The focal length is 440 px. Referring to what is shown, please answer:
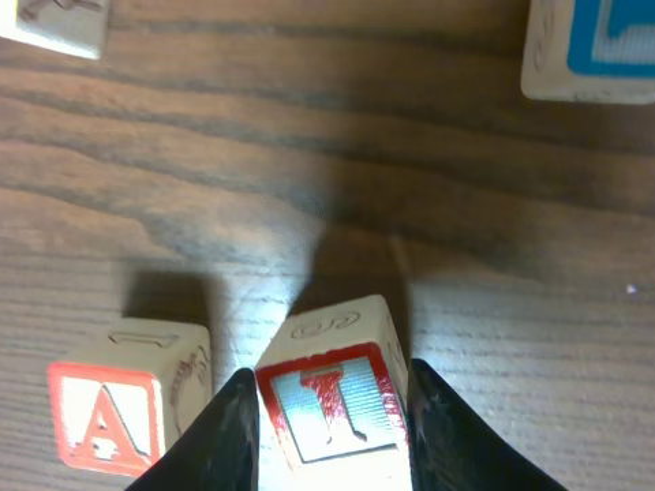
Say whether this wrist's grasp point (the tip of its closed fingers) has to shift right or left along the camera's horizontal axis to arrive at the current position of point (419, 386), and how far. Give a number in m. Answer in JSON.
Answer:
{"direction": "right", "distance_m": 0.019}

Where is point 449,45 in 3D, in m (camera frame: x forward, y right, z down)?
(0.106, 0.029, -0.048)

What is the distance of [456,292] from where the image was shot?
11.8cm

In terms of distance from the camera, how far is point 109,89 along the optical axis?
0.121 metres

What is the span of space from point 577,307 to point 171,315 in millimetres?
113

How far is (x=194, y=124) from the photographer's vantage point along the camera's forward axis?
0.120 metres

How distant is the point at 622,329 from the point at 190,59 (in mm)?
132

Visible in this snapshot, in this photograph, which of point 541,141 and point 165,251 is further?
point 165,251

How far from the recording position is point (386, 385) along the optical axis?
0.095m

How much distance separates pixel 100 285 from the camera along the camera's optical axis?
0.134 m

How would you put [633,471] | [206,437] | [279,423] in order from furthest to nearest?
[633,471] > [279,423] > [206,437]

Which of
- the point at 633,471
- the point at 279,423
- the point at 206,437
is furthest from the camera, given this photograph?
the point at 633,471

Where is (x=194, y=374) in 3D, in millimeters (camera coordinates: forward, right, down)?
(122, -37, 36)

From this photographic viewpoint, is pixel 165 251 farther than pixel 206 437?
Yes

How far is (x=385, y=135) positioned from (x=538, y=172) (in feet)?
0.127

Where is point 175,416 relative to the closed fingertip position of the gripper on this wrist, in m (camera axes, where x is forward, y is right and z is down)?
(0.016, -0.037, 0.009)

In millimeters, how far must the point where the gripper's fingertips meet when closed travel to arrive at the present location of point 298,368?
9

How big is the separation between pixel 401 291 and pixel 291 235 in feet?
0.110

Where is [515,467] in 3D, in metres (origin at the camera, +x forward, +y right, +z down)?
(0.057, 0.024, 0.029)

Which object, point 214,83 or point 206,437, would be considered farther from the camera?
point 214,83

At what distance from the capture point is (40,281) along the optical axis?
13.7cm

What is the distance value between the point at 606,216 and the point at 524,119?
3.1 centimetres

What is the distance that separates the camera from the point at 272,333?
0.128 metres

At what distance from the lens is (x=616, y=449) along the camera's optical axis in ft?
0.392

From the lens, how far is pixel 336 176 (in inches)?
4.60

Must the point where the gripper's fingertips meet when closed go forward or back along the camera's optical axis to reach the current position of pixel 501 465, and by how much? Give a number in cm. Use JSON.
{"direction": "back", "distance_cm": 3.7}

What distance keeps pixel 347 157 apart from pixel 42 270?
0.101 m
